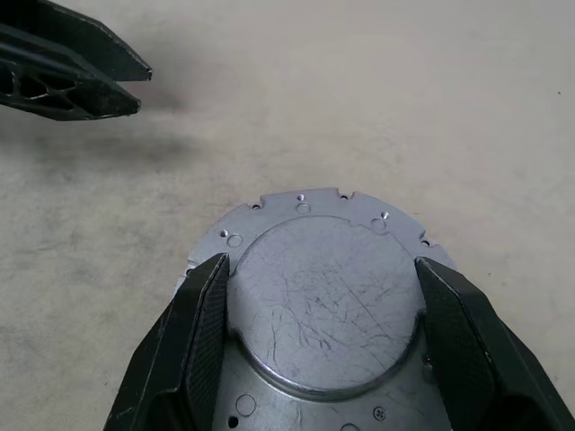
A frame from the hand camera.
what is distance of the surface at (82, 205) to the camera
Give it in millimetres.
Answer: around 152 millimetres
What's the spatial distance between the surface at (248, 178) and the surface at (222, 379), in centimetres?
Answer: around 9.8 centimetres
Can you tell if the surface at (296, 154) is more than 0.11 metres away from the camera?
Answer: yes
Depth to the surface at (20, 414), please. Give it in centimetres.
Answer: around 10.7 centimetres
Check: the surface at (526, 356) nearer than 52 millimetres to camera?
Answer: no
